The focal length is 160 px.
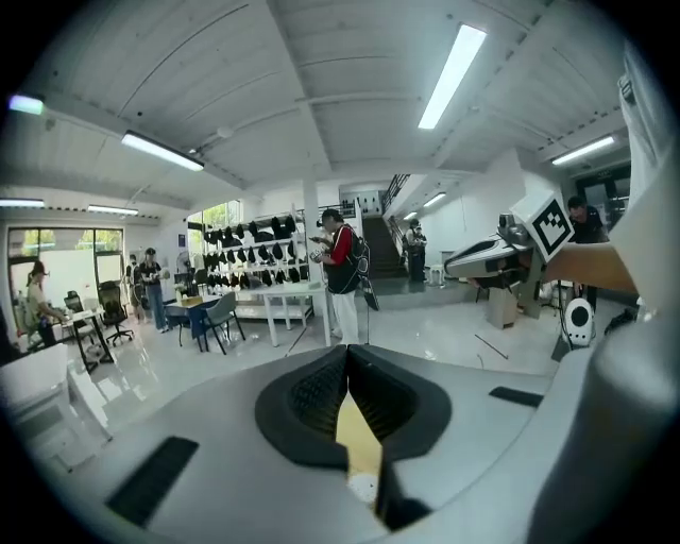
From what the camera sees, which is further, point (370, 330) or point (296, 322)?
point (296, 322)

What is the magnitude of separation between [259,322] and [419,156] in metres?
4.40

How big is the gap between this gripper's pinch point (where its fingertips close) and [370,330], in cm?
237.0

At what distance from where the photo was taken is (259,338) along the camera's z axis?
7.063 feet

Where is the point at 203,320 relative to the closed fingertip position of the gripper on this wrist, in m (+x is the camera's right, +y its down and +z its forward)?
(-1.821, 0.602, 1.569)

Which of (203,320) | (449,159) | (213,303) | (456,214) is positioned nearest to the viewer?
(203,320)

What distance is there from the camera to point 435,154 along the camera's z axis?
242.9 centimetres

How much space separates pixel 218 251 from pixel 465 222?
5.72 meters

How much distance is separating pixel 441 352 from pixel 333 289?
1.44m

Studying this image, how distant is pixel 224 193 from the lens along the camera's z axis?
304.1cm

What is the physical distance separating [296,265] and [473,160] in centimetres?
403.4

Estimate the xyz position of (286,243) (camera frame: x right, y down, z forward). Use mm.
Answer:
(-886, -425, 2472)

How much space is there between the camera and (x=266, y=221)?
2500 millimetres

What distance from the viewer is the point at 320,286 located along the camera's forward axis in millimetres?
1934

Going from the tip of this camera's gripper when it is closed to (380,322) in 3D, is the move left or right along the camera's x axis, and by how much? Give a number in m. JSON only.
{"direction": "right", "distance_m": 0.628}

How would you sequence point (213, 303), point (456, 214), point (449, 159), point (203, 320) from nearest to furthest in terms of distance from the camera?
point (203, 320), point (213, 303), point (449, 159), point (456, 214)

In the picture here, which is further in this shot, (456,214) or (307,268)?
(456,214)

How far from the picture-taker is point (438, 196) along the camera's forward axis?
3.87m

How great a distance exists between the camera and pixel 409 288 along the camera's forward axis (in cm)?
346.3

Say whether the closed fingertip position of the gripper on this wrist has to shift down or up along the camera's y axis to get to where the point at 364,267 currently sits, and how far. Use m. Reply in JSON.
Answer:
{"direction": "up", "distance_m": 0.087}

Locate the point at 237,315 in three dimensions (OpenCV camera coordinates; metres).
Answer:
(-1.988, 0.852, 2.699)

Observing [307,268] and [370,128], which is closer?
[370,128]

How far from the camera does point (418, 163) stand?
103.60 inches

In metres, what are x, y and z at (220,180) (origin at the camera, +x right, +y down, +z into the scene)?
(-2.187, -1.631, 2.272)

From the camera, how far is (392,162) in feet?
8.79

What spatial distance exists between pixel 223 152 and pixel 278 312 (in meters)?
2.85

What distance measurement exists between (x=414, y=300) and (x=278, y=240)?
2742mm
